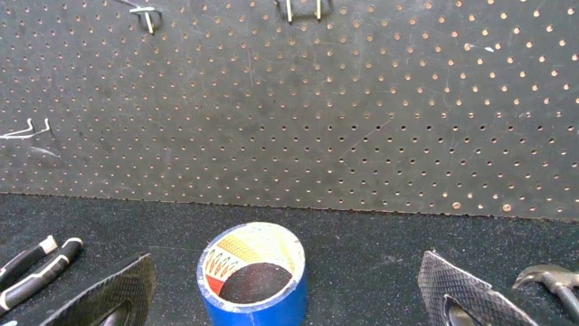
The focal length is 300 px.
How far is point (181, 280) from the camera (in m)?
0.289
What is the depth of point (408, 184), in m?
0.337
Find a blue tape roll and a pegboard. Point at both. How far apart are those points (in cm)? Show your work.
Blue tape roll: pixel (256, 243), depth ≈ 27.4 cm
Pegboard: pixel (393, 105), depth ≈ 31.1 cm
Offset across the image ≈ 19.4 cm
Depth offset = 31.1 − 27.4 = 3.7 cm
Straight-line distance = √(offset across the image² + depth offset²) = √(19.4² + 3.7²) = 19.7 cm
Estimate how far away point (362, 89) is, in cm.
31.0
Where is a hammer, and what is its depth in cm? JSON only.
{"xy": [555, 276], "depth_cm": 24.4}
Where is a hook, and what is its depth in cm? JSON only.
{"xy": [19, 137], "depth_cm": 40.5}
